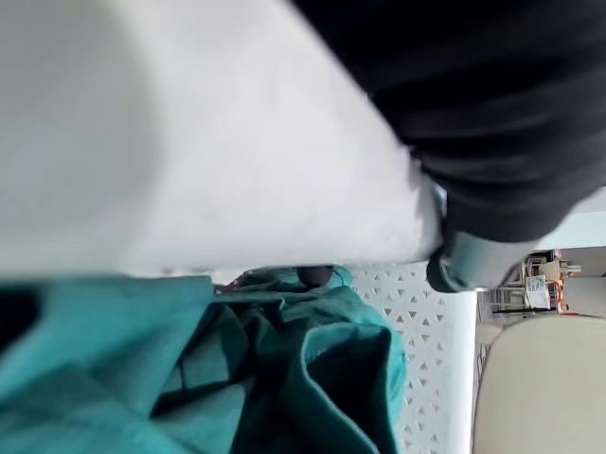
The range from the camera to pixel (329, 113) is 3 inches.
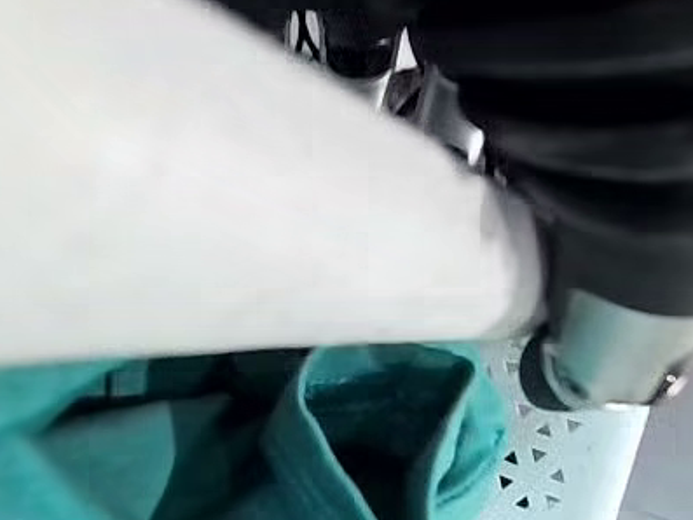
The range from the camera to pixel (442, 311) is 4 inches.
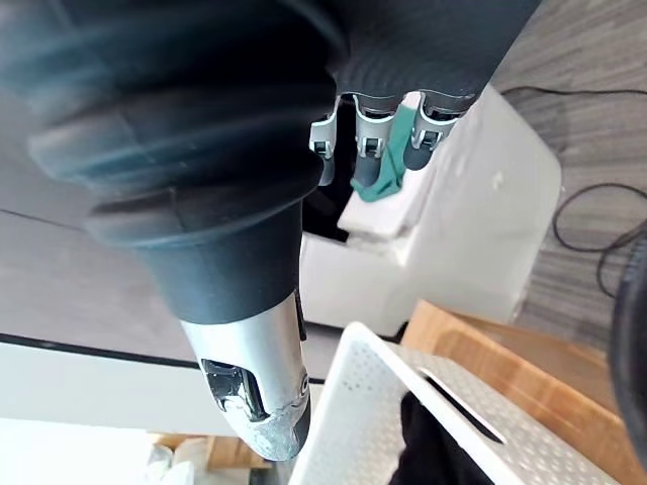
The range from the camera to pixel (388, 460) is 14 inches.
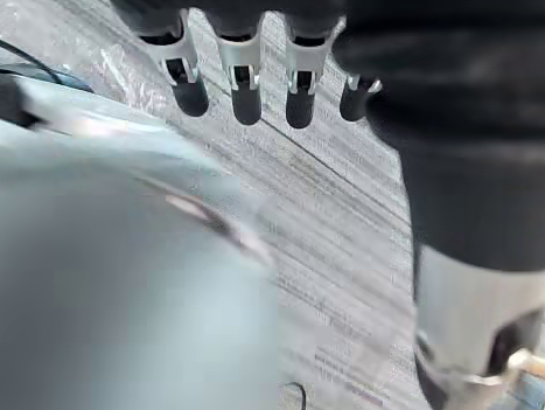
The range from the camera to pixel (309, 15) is 3 inches.
